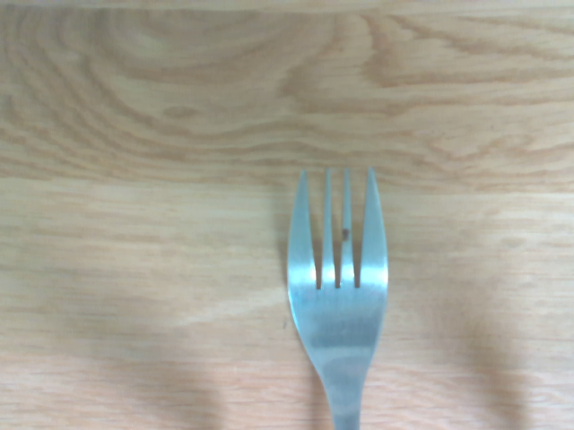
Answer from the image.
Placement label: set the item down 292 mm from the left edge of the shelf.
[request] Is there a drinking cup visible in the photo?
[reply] No, there is no drinking cup visible in the photo.
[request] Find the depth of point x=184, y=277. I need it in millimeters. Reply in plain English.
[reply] Looks like 169 mm.
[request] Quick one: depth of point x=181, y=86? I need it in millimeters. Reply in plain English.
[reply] Point x=181, y=86 sits about 170 mm away.
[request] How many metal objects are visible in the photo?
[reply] One
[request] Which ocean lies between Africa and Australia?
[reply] The Indian Ocean lies between Africa and Australia.
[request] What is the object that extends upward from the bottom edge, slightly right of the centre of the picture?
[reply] A fork
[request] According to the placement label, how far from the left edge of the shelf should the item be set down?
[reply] 292 mm
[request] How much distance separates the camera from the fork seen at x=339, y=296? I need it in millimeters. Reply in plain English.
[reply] Maybe 166 mm.
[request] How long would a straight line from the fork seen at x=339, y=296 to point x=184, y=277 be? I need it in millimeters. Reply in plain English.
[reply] They're about 48 mm apart.
